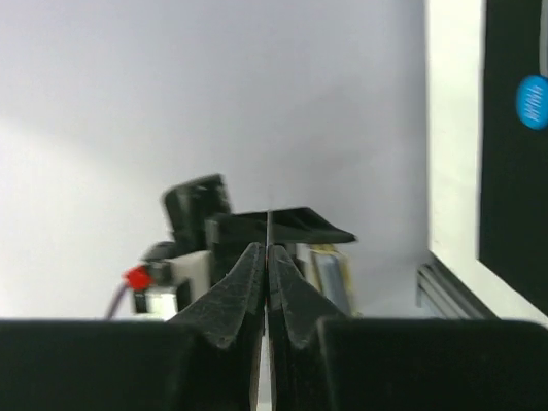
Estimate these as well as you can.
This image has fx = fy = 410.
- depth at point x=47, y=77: 0.69 m
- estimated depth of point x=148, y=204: 0.75 m
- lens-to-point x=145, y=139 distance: 0.72 m
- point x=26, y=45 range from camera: 0.67 m
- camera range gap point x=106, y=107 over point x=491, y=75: 0.23 m
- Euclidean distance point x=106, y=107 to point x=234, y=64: 0.24 m
